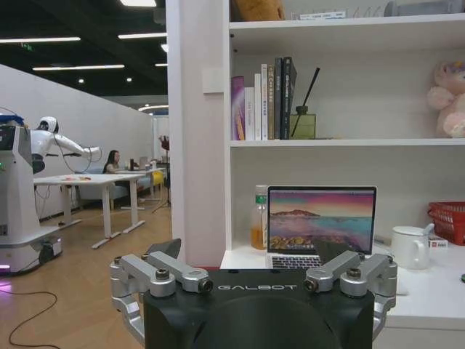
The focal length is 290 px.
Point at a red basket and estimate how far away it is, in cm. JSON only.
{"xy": [447, 214], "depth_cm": 94.7}
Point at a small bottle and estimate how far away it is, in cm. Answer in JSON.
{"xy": [259, 233], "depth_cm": 91.3}
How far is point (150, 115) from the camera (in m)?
6.900
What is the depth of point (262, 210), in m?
0.909
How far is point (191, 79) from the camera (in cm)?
111.8
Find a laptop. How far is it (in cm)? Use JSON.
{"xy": [306, 214], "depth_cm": 82.0}
